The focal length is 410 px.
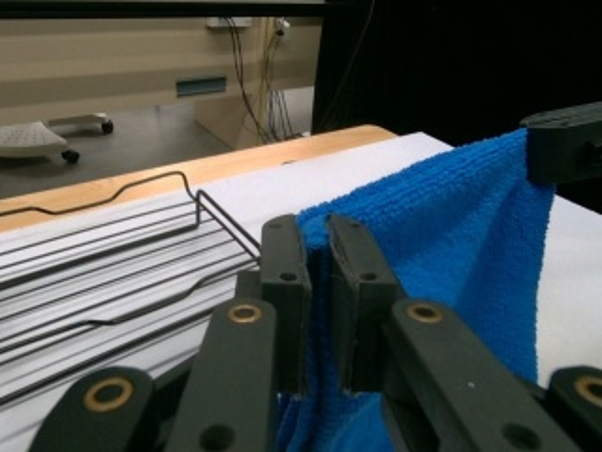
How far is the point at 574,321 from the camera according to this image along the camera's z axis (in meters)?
0.37

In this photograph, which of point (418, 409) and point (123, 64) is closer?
point (418, 409)

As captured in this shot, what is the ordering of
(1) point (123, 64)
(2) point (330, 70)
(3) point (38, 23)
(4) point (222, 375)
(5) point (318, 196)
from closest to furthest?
1. (4) point (222, 375)
2. (5) point (318, 196)
3. (3) point (38, 23)
4. (1) point (123, 64)
5. (2) point (330, 70)

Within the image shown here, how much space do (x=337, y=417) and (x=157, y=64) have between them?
1.52 meters

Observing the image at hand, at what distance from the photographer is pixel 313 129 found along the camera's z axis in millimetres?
1616

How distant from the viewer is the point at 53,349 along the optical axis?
0.879 ft

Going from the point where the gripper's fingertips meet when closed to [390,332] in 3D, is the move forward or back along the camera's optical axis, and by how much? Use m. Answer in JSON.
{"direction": "back", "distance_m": 0.042}

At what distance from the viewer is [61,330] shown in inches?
11.03

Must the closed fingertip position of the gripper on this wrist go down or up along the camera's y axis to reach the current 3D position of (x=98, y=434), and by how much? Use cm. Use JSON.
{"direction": "down", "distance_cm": 1.9}

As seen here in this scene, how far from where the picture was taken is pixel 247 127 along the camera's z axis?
5.925 feet

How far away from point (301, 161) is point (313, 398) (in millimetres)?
491

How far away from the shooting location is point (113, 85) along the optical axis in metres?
1.33

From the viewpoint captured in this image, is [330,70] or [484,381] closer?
[484,381]

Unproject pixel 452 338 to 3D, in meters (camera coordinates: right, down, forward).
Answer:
(0.023, 0.018, 0.066)

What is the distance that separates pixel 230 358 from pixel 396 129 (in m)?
1.74

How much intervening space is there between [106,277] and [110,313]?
0.04 metres

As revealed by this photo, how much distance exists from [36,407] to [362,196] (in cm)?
24.2

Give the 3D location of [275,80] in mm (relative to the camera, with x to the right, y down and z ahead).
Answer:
(-110, -612, 1710)

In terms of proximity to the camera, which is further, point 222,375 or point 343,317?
point 343,317

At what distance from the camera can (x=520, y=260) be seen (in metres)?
0.17

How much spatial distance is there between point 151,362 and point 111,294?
7.7cm

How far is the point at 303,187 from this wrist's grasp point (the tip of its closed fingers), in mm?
393

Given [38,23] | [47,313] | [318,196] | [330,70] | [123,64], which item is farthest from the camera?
[330,70]

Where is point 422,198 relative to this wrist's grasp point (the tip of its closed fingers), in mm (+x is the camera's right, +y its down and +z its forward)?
(36, -16, 14)

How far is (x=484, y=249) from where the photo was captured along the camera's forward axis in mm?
164

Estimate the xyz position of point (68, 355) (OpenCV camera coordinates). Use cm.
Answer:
(-15.9, 8.8, 26.6)

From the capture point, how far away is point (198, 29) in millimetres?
1413
